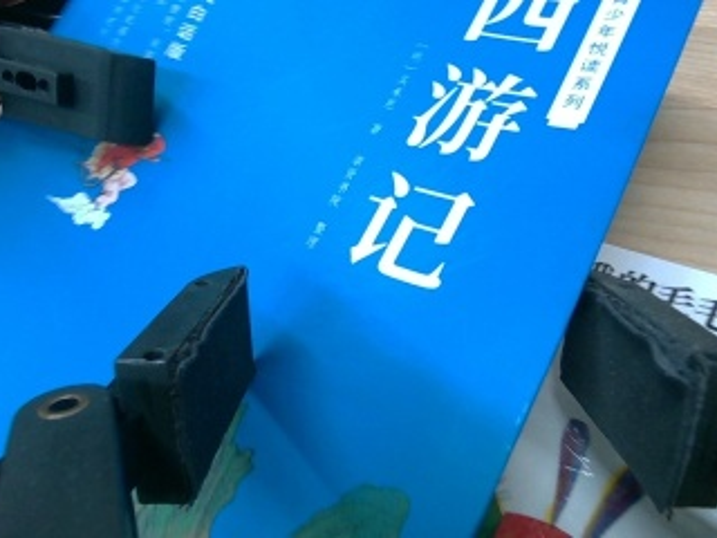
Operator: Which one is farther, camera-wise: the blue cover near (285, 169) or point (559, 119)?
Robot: The blue cover near (285, 169), it's more distant.
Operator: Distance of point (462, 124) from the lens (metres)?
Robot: I'd say 0.098 metres.
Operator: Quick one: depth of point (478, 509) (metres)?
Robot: I'd say 0.075 metres.
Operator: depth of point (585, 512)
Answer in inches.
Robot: Its depth is about 3.8 inches.
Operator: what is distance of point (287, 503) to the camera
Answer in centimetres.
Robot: Roughly 8.4 centimetres.
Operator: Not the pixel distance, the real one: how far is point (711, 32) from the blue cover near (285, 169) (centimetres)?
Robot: I get 14.9 centimetres.
